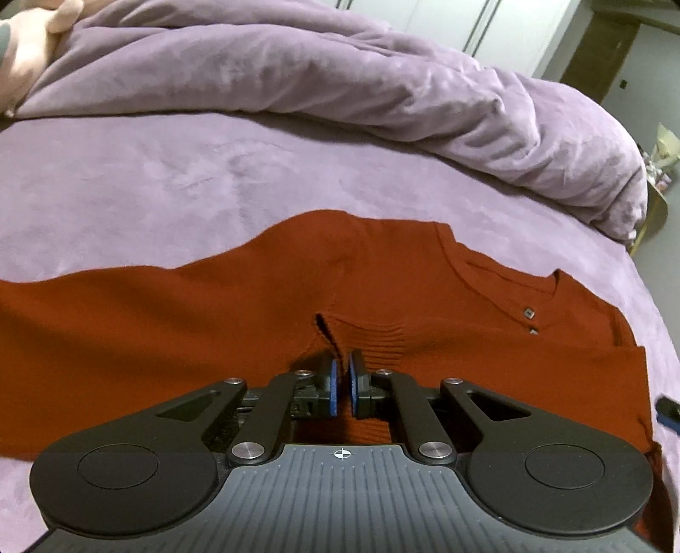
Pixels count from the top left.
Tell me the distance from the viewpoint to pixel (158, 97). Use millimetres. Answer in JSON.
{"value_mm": 327}

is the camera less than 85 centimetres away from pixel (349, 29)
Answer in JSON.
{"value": true}

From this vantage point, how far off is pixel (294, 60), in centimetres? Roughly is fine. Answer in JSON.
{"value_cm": 33}

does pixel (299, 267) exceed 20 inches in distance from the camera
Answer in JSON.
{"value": false}

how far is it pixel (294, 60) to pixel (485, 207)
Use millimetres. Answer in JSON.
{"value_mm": 317}

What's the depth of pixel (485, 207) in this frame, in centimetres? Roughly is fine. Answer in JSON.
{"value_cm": 39}

